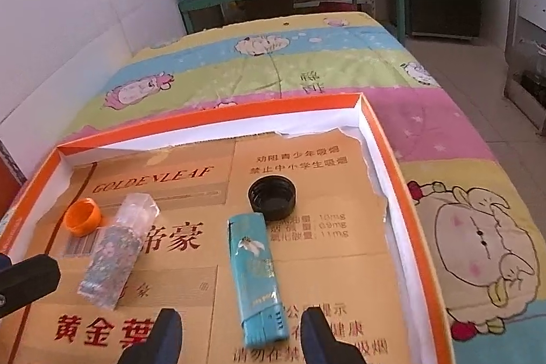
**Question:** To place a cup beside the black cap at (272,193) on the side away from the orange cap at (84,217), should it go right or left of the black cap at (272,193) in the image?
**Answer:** right

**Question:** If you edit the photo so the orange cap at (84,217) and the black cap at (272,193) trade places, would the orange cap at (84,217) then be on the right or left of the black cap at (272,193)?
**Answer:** right

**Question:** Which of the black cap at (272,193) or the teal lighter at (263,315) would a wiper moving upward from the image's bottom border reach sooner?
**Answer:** the teal lighter

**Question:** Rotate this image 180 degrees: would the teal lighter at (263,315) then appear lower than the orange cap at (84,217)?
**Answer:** no

